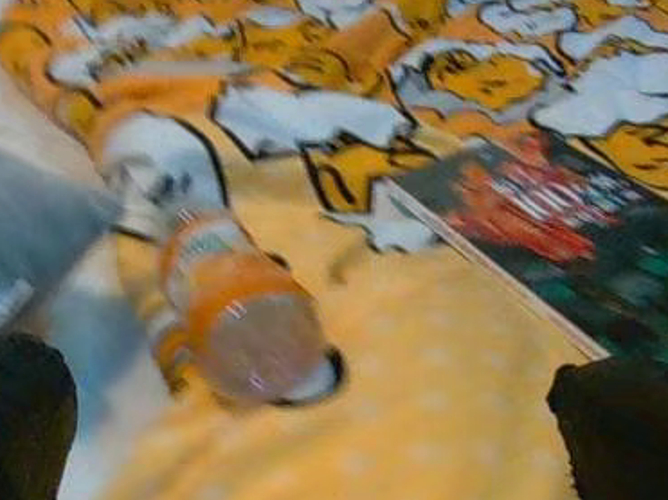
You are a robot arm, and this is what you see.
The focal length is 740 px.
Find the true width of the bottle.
2.1in
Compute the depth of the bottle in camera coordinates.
12.1in
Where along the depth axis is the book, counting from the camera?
15.6in
